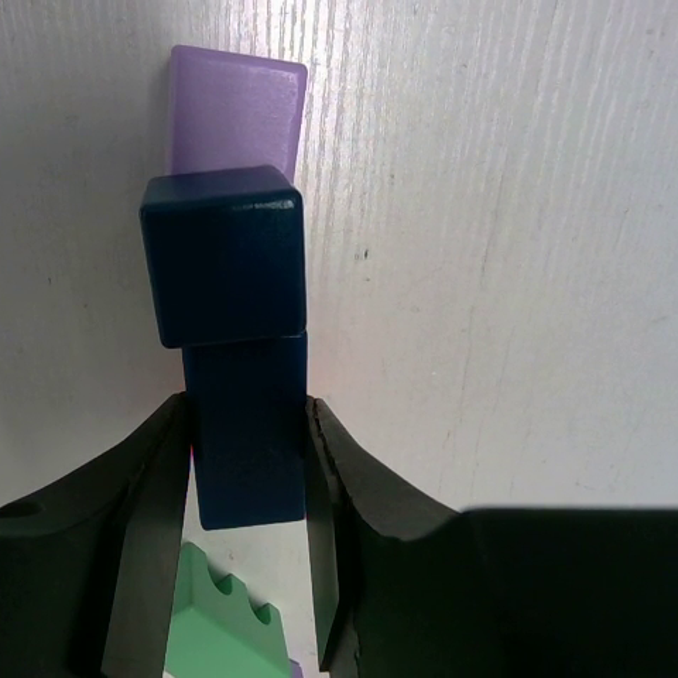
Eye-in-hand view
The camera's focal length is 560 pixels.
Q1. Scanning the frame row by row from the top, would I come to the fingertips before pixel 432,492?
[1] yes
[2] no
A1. [1] yes

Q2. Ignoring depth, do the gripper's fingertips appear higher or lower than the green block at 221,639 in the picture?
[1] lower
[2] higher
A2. [2] higher

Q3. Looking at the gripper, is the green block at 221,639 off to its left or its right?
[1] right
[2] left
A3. [2] left

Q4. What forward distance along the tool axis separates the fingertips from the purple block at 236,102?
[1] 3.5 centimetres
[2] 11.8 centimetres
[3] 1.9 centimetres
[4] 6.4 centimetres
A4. [1] 3.5 centimetres

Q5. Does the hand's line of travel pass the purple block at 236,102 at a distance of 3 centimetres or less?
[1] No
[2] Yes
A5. [1] No

